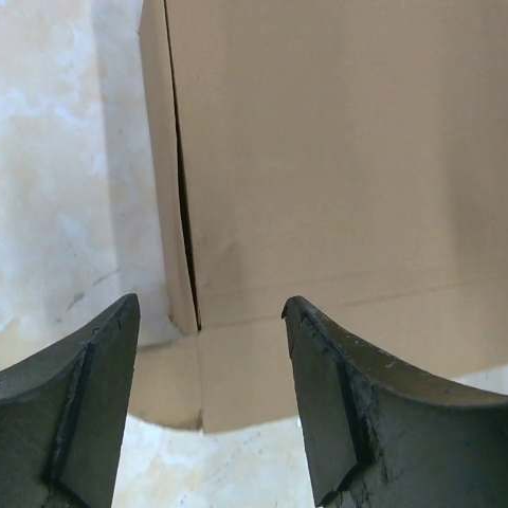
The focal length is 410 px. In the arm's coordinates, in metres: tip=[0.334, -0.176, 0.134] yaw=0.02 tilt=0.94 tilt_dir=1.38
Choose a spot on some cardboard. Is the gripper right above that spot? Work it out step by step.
Cardboard: pixel (349, 147)
Going straight down, the gripper lands at: (187, 298)
Gap right in the image ≈ 0.090 m
Gap up in the image ≈ 0.081 m
Image right, in the arm's axes = (cos(yaw), sin(yaw)) = (cos(0.02), sin(0.02)) = (1.000, 0.020)
Image up, in the arm's axes = (-sin(yaw), cos(yaw)) = (-0.020, 1.000)
Move = gap right × image right + gap up × image up = 0.090 × (1.000, 0.020) + 0.081 × (-0.020, 1.000) = (0.088, 0.083) m
Goal = tip + move = (0.334, -0.176) + (0.088, 0.083) = (0.422, -0.093) m
Distance to move = √(0.088² + 0.083²) = 0.121 m
Lined up (within 0.02 m)? 0.121 ≥ 0.02, so no
